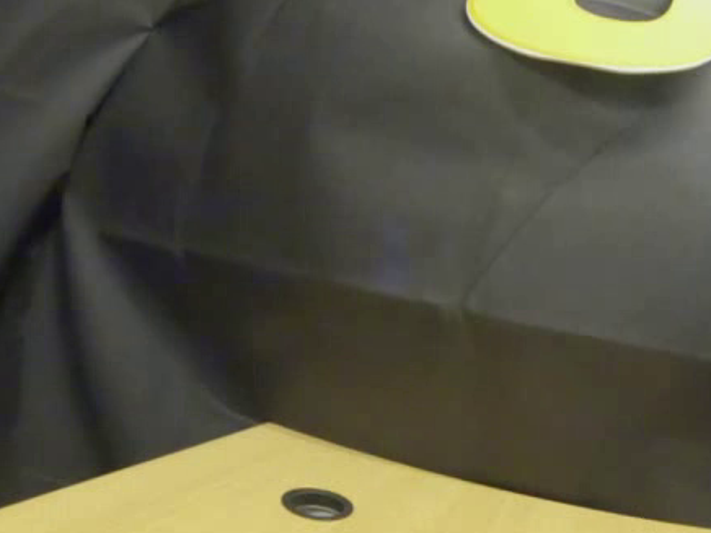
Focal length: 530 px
From where the picture was taken, the spot at (369, 422) is about 52 centimetres away.
The straight-line distance between the spot at (561, 52) and the spot at (369, 422) is 48 centimetres.
The straight-line distance between the spot at (654, 499) and the spot at (478, 59) is 55 centimetres.
Along the camera's viewing axis, the spot at (654, 499) is 39 centimetres out.
The estimated depth of the spot at (561, 52) from the camera is 48 centimetres.
The distance from the camera to the spot at (478, 59) is 51 centimetres.
